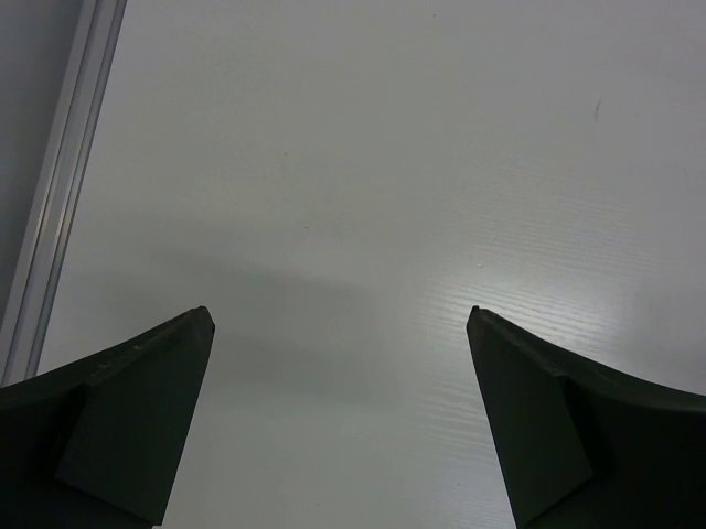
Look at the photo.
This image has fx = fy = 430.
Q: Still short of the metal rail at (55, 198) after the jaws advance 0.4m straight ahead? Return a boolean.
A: False
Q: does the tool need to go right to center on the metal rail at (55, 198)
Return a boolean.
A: False
